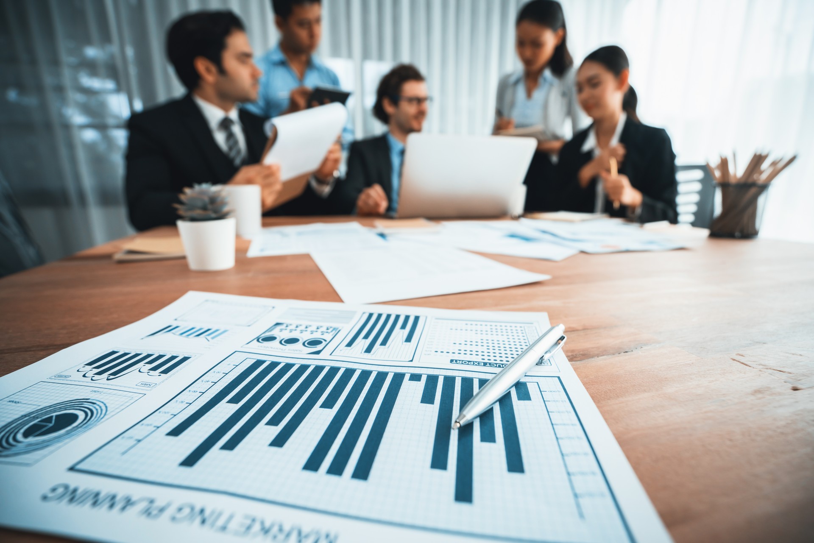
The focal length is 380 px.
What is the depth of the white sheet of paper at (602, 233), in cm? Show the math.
Edge pixels: (521, 220), (683, 246)
Actual span across the line of sight: about 34.7 cm
Apparent span = sqrt((683 - 521)^2 + (246 - 220)^2) = 164 px
Distance = focal length * actual span / apparent span = 380 * 34.7 / 164 = 80.4 cm
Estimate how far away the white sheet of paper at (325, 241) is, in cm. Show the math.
Edge pixels: (247, 251), (383, 240)
Actual span across the line of sight: about 27.6 cm
Apparent span = sqrt((383 - 247)^2 + (251 - 240)^2) = 136 px
Distance = focal length * actual span / apparent span = 380 * 27.6 / 136 = 77.1 cm
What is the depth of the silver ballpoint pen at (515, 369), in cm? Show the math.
Edge pixels: (452, 425), (563, 330)
Actual span across the line of sight: about 9.1 cm
Apparent span = sqrt((563 - 452)^2 + (425 - 330)^2) = 146 px
Distance = focal length * actual span / apparent span = 380 * 9.1 / 146 = 23.7 cm
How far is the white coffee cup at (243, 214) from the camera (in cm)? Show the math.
Edge pixels: (243, 184), (243, 238)
Actual span across the line of sight: about 10.9 cm
Apparent span = 238 - 184 = 54 px
Distance = focal length * actual span / apparent span = 380 * 10.9 / 54 = 76.7 cm
